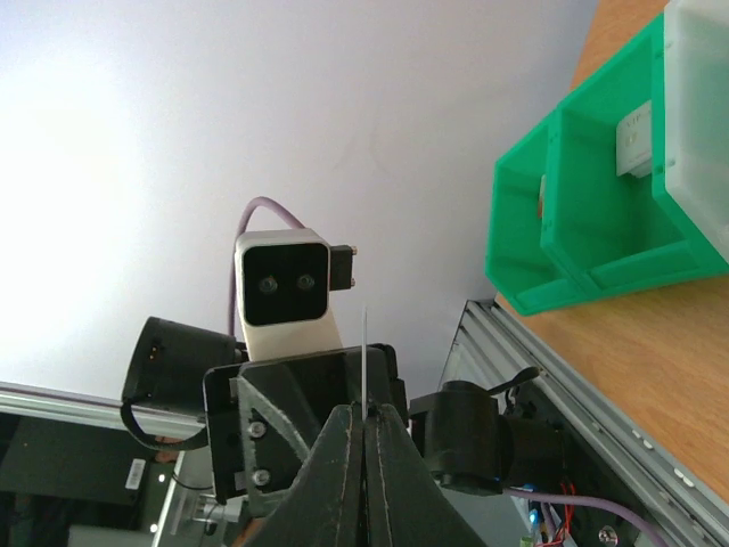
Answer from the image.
- camera depth of point [259, 227] (mm): 629
- point [243, 280] z-depth (mm): 205
- which farther point [156, 185] vs point [609, 358]: point [156, 185]
- point [269, 519] vs point [357, 419] nearer: point [269, 519]
- point [353, 103] depth estimate (mm): 607
